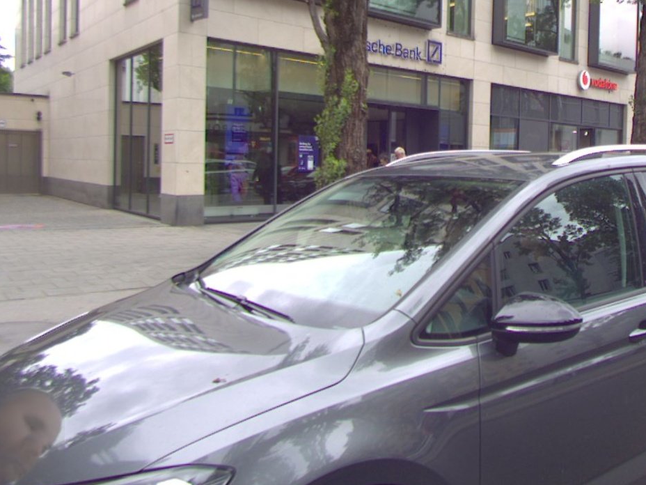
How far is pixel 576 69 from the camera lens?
23.5m

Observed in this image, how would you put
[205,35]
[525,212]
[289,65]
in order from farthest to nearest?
[289,65], [205,35], [525,212]

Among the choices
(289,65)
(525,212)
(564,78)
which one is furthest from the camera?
(564,78)

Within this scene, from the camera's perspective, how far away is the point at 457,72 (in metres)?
19.8

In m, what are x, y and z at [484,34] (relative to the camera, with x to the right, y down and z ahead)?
(4.96, -6.13, 20.36)

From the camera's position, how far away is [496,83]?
21.1 m

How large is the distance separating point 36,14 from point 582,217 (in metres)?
30.1

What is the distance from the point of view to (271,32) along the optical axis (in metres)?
16.0

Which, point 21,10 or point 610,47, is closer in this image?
point 610,47

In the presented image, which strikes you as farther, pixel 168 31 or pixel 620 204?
pixel 168 31

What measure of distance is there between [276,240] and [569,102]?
22.6 metres

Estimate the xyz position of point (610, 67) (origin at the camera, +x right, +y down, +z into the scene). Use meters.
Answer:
(11.04, -6.44, 24.84)

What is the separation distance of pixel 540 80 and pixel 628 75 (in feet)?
19.5

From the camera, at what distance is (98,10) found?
66.7 ft

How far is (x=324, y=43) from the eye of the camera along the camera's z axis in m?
10.5

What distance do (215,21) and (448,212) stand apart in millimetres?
12470

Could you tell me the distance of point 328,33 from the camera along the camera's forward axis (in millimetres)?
10508

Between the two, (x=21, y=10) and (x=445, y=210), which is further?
(x=21, y=10)

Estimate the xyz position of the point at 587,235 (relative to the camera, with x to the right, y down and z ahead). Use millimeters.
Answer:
(1201, -24, 3017)

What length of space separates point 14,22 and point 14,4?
2.53 ft

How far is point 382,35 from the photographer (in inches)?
706

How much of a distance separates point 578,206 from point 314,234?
4.19 ft

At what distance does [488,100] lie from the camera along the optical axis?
67.8 ft
